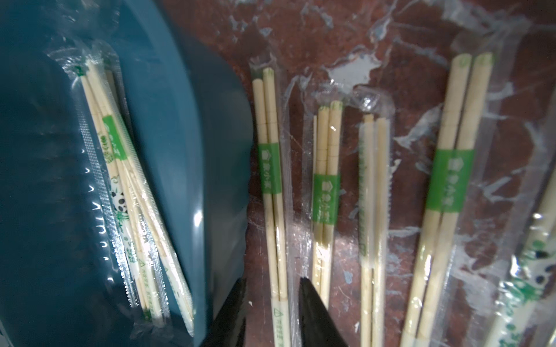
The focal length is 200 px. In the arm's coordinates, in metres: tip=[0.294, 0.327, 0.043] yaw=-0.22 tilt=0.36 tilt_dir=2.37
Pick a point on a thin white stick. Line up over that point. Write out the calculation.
Thin white stick: pixel (462, 60)
Spot straight below the gripper: (289, 244)
Gap right in the picture ≈ 0.068 m
Gap up in the picture ≈ 0.094 m
Picture right, in the arm's axes = (cos(yaw), sin(yaw)) = (cos(-0.22), sin(-0.22)) = (0.976, -0.218)
Picture up, in the arm's axes = (-sin(yaw), cos(yaw)) = (0.218, 0.976)
Move = gap right × picture right + gap up × picture up = 0.068 × (0.976, -0.218) + 0.094 × (0.218, 0.976) = (0.087, 0.077) m
Target = tip + move = (0.294, 0.327) + (0.087, 0.077) = (0.381, 0.404) m
Length of the move = √(0.087² + 0.077²) = 0.116 m
Lined up before the move (within 0.02 m)? 0.116 ≥ 0.02, so no
